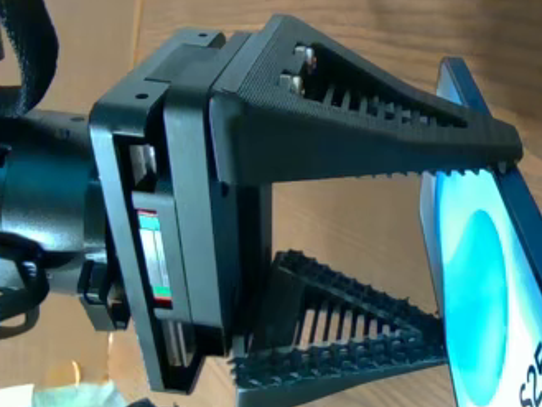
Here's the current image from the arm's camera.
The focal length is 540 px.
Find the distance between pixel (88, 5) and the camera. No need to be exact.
The depth is 77 centimetres.
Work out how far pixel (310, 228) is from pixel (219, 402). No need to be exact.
It comes to 24 centimetres.
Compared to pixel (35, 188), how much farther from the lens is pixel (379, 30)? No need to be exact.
Looks like 22 centimetres.
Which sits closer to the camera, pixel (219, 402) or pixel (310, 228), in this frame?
Pixel (310, 228) is the nearer one.
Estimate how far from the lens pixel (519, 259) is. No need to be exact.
Looks like 11 centimetres.
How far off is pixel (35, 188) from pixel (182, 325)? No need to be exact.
About 5 centimetres.
